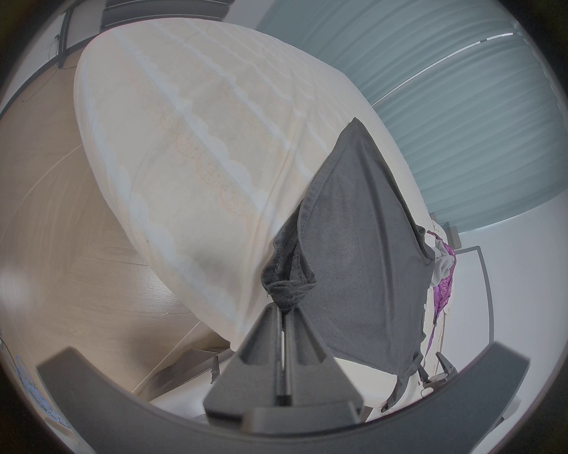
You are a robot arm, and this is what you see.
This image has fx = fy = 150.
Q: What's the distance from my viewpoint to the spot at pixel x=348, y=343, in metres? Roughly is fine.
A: approx. 0.14 metres
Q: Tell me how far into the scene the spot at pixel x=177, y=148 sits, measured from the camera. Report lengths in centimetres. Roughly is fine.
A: approx. 9 centimetres
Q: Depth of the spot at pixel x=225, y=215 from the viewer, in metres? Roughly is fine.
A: approx. 0.10 metres
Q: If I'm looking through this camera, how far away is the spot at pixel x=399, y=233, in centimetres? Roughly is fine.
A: approx. 28 centimetres
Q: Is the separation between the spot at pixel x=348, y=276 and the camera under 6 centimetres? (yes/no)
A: no
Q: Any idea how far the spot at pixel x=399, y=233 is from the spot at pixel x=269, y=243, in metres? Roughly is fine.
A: approx. 0.30 metres
